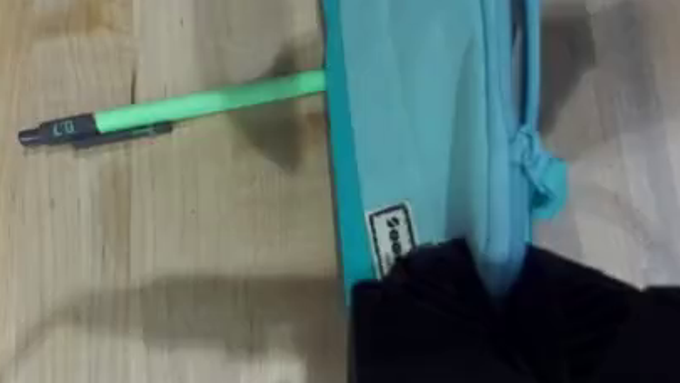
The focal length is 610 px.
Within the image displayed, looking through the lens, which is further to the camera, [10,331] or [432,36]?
[10,331]

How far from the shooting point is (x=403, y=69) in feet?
0.68

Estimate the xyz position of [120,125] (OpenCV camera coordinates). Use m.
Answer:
(-0.098, -0.029, 0.273)

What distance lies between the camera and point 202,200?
27.2 centimetres

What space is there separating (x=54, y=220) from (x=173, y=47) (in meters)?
0.10

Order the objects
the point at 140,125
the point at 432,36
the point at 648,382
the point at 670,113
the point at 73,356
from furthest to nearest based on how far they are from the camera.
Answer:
the point at 670,113, the point at 140,125, the point at 73,356, the point at 432,36, the point at 648,382

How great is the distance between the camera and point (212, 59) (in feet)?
0.95

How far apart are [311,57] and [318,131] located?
3.7cm

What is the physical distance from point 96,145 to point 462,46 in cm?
17.1

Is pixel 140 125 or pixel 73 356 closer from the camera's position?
pixel 73 356

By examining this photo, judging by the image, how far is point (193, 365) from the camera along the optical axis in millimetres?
255

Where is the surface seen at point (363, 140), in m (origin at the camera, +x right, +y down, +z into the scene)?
(0.008, -0.018, 0.216)

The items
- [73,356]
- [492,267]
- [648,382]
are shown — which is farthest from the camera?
[73,356]

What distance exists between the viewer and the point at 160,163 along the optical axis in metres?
0.28

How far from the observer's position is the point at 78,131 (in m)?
0.27

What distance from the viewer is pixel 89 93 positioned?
0.28 m

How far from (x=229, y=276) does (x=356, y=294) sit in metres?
0.12

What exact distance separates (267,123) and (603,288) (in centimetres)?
16.8

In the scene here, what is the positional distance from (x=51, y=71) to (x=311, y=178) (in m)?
0.13

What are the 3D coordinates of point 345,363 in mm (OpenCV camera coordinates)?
(2, 73, 258)

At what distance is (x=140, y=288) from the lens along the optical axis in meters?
0.26

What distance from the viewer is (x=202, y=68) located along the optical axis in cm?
28.7

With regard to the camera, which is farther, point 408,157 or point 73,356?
point 73,356
